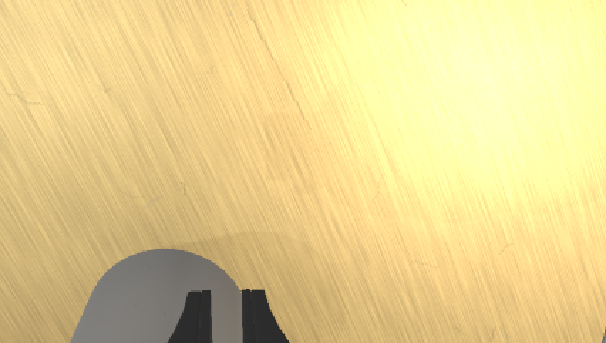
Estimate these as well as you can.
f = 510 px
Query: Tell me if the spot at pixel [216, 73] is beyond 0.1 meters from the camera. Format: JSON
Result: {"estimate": true}
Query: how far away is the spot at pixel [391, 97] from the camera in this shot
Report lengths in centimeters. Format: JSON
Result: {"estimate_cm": 19.2}
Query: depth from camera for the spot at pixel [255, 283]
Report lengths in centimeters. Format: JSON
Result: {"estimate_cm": 21.1}
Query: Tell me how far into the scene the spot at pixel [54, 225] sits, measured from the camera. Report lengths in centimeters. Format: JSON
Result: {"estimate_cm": 19.0}
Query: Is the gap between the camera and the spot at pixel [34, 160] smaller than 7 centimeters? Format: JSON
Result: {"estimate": false}
